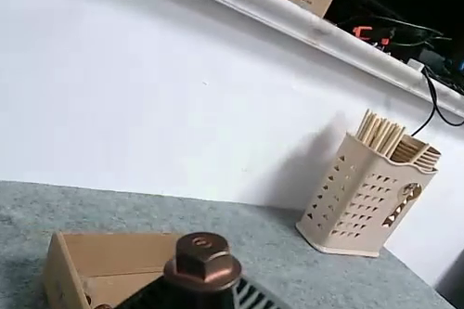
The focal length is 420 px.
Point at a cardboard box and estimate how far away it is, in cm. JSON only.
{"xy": [92, 269], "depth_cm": 36.5}
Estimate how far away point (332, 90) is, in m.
0.61
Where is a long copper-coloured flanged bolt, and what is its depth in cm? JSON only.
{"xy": [203, 267], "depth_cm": 11.1}
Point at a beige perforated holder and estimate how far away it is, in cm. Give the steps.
Pixel: (367, 192)
Edges: (335, 252), (388, 159)
Size in pixels = sqrt((388 - 335)^2 + (252 - 159)^2) = 107 px
True size: about 16.1 cm
Distance from the camera = focal length * true size / size in pixels = 420 * 16.1 / 107 = 63.2 cm
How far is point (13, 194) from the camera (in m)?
0.44
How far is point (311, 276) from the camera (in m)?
0.55
